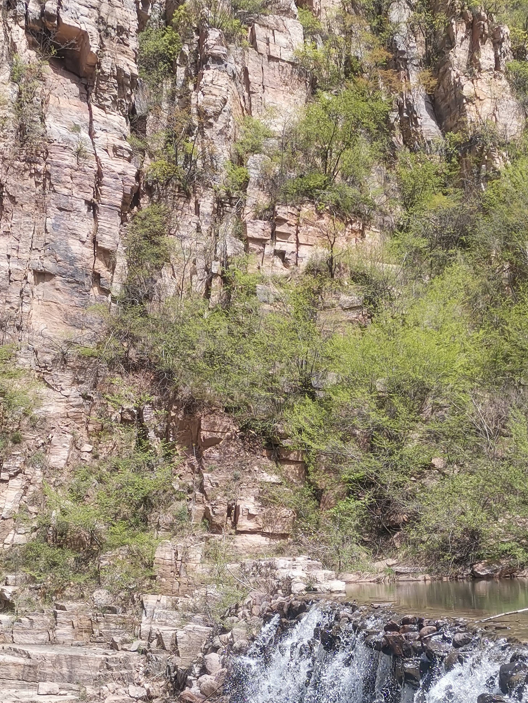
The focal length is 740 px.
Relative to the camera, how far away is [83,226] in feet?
71.6

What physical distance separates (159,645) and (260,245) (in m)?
13.0

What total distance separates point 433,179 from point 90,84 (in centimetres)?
1113

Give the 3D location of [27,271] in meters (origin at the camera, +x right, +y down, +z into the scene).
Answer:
(-6.06, -1.88, 20.80)

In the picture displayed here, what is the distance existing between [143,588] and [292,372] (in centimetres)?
743

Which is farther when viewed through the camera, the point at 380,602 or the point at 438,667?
the point at 380,602

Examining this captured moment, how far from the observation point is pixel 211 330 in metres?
20.9

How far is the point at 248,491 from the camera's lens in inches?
738

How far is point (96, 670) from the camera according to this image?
41.7ft

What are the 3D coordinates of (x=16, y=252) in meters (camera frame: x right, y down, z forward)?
(-6.33, -2.35, 20.87)

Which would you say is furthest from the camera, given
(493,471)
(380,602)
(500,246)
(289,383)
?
(500,246)

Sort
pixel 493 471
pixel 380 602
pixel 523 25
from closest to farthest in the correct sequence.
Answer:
pixel 380 602 < pixel 493 471 < pixel 523 25

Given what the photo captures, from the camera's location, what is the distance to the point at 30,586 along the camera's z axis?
1529cm

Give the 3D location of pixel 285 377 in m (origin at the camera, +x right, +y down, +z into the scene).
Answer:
(0.65, 0.81, 20.45)

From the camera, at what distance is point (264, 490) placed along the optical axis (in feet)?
61.6

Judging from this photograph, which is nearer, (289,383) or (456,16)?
(289,383)

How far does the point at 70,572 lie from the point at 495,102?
22160 mm

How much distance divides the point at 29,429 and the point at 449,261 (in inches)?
567

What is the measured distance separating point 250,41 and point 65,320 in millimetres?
11747

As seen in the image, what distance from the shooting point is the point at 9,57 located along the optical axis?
2349 cm

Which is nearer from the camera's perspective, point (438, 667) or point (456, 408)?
point (438, 667)

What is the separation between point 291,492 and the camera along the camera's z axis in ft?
61.9

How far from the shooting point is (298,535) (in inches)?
709
